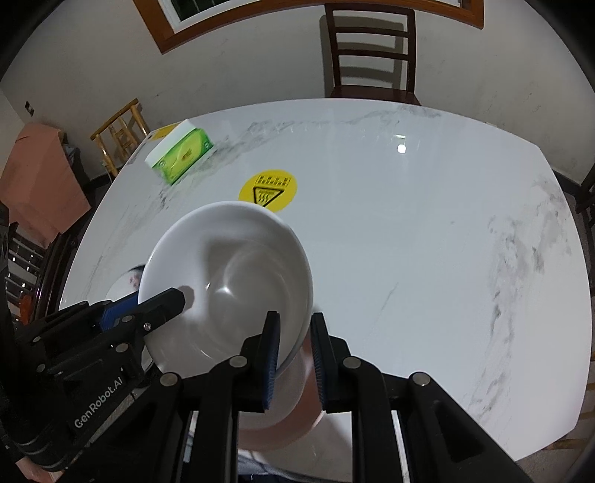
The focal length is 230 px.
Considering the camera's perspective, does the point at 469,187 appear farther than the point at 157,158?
No

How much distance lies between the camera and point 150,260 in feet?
0.431

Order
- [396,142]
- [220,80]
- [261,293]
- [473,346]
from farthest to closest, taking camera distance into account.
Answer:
[220,80]
[396,142]
[473,346]
[261,293]

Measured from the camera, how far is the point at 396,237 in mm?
280

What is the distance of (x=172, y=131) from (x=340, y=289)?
466 millimetres

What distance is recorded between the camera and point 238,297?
17.0 centimetres

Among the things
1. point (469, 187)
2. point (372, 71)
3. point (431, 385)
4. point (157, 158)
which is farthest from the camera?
point (372, 71)

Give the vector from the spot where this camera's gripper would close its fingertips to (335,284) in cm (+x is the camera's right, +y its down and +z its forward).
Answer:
(5.0, -0.3, 14.2)

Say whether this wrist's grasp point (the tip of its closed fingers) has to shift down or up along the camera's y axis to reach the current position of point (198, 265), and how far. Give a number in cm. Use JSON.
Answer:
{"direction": "up", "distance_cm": 3.0}

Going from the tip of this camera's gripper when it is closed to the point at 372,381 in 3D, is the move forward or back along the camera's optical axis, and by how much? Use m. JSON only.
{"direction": "back", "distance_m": 0.065}

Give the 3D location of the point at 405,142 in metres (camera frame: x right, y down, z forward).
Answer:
(0.210, -0.215, 0.353)

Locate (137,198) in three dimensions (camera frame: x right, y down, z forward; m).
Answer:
(-0.387, -0.145, 0.457)

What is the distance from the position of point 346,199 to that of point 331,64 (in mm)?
913

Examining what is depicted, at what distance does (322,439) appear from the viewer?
194 mm

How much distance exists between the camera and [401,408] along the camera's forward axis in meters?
0.062

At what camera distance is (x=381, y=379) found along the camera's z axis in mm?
65

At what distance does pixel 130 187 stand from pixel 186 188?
24.9cm

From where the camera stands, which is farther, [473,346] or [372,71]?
[372,71]

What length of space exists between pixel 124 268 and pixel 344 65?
1.126 metres

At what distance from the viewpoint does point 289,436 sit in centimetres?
14.3

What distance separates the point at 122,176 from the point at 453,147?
0.887 metres

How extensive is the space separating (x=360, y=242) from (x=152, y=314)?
250 mm

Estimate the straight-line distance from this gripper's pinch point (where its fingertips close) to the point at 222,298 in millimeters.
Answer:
70

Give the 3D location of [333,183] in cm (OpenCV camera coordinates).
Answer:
(6.2, -11.4, 33.9)

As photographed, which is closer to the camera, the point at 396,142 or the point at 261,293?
the point at 261,293

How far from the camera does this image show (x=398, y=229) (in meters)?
0.284

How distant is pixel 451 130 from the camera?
0.350 m
